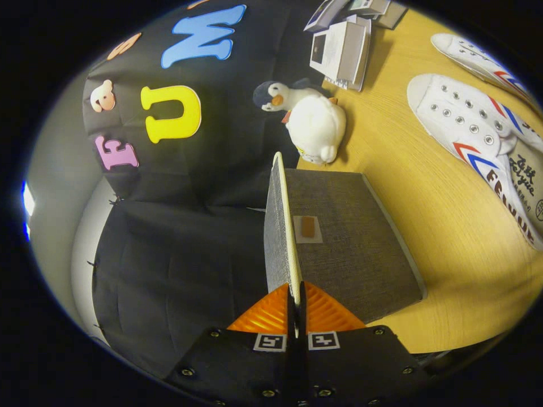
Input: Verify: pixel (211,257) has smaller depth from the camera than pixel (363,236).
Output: nope
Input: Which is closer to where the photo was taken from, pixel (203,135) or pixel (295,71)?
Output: pixel (295,71)
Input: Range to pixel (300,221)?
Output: 0.203m
